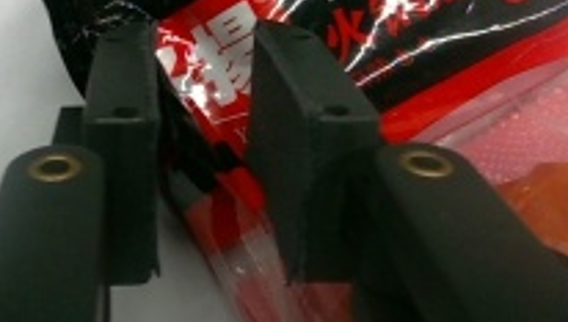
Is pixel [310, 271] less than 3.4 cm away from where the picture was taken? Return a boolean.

False

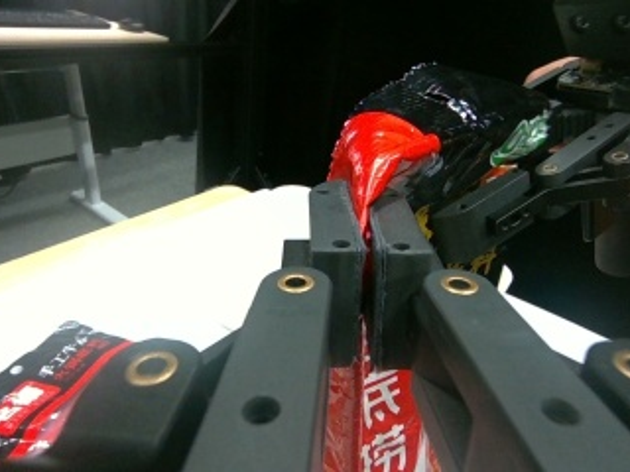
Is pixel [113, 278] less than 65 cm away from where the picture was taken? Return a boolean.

True

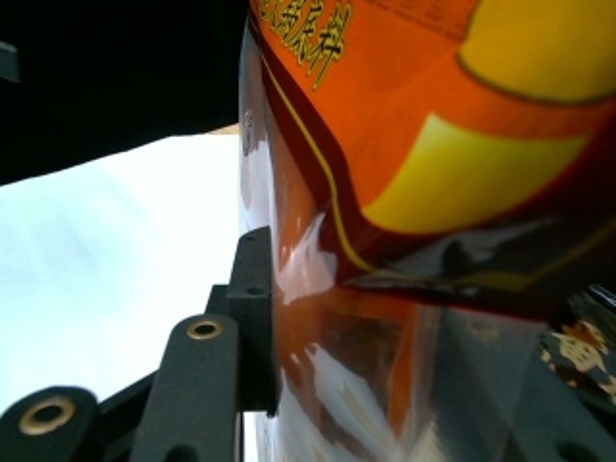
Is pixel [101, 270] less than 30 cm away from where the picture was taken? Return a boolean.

False

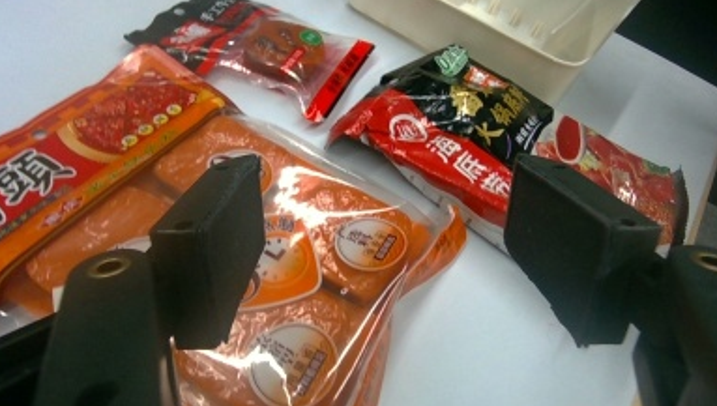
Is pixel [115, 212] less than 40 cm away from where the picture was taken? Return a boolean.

True

